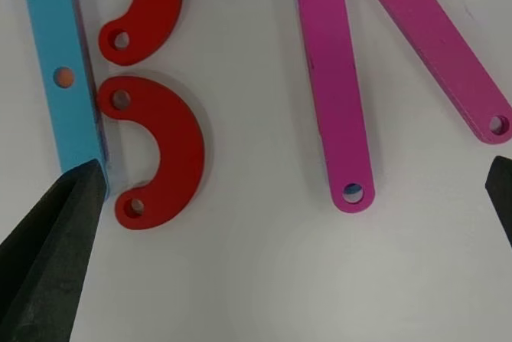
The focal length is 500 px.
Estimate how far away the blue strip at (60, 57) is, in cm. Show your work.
True size ≈ 2.2 cm
Opposite edges: (39, 62), (87, 52)
Size in the image = √((87 − 39)² + (62 − 52)²) = 49 px
Distance from the camera = focal length × true size ÷ size in the image = 500 × 2.2 ÷ 49 = 22.4 cm
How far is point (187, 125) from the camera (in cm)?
22.8
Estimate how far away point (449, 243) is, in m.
0.24
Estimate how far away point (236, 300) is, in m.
0.25
